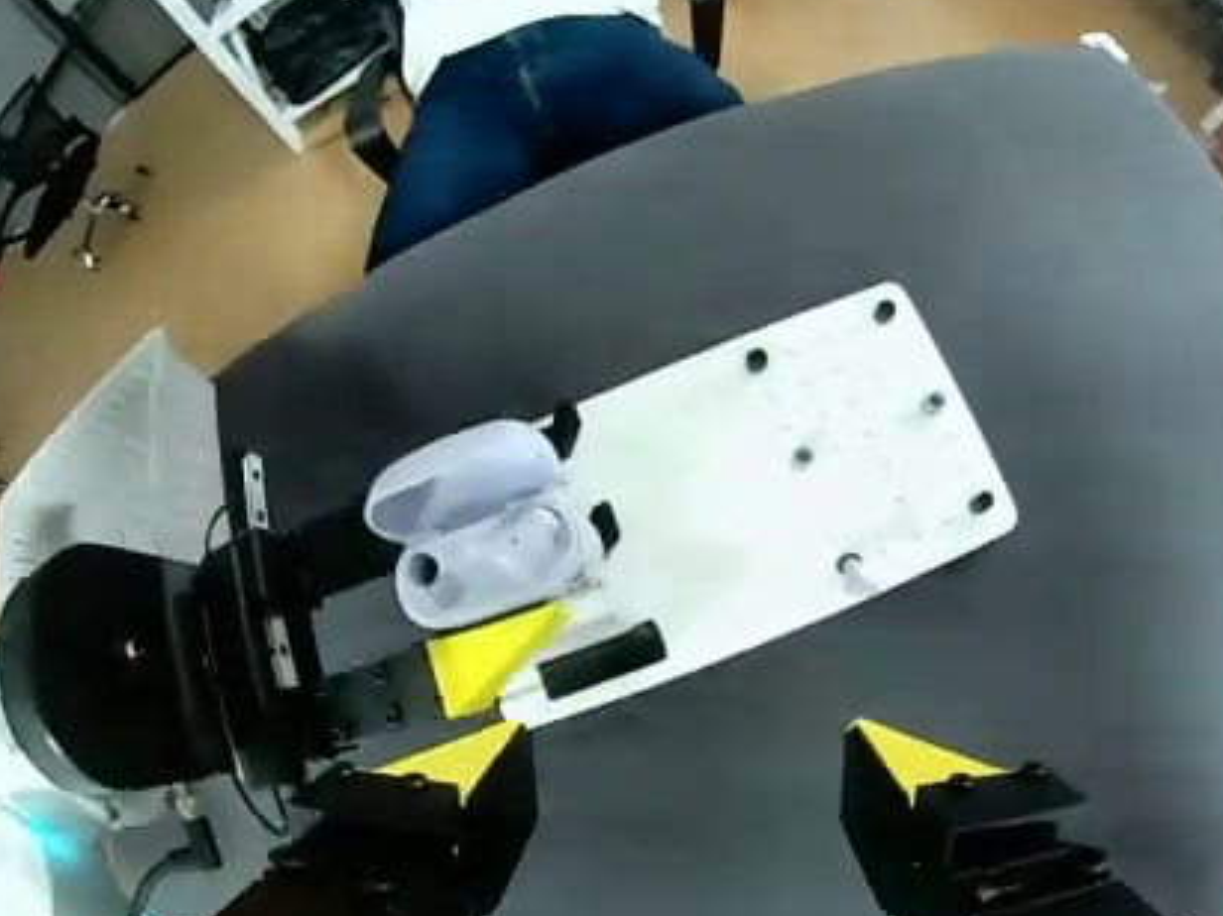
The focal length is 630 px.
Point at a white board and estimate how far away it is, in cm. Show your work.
Location: (748, 477)
Edge pixels: (660, 373), (772, 639)
Size in the image = sqrt((772 - 660)**2 + (639 - 373)**2) = 289 px
Actual size ~ 15.6 cm
Depth = focal length * actual size / size in the image = 630 * 15.6 / 289 = 34.0 cm
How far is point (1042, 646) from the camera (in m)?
0.306
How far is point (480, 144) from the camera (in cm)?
69.7
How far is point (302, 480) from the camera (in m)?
0.363
